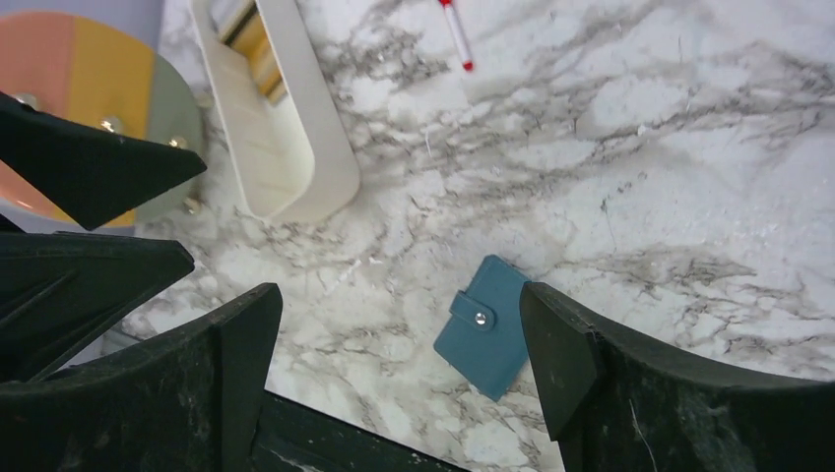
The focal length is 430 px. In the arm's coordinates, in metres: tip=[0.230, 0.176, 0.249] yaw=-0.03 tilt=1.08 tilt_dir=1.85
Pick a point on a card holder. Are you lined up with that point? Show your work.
Card holder: at (480, 343)
Spot straight below the gripper: (555, 288)
Gap right in the picture ~ -0.063 m
Gap up in the picture ~ -0.046 m
Picture right, in the arm's axes = (cos(yaw), sin(yaw)) = (cos(-0.03), sin(-0.03)) = (1.000, -0.030)
Picture up, in the arm's axes = (-sin(yaw), cos(yaw)) = (0.030, 1.000)
Move = gap right * picture right + gap up * picture up = -0.063 * (1.000, -0.030) + (-0.046) * (0.030, 1.000) = (-0.064, -0.044) m
Goal = tip + move = (0.230, 0.176) + (-0.064, -0.044) = (0.166, 0.132) m
Length of the move = sqrt((-0.064)**2 + (-0.044)**2) = 0.078 m
Lined up (within 0.02 m)? 0.078 >= 0.02, so no
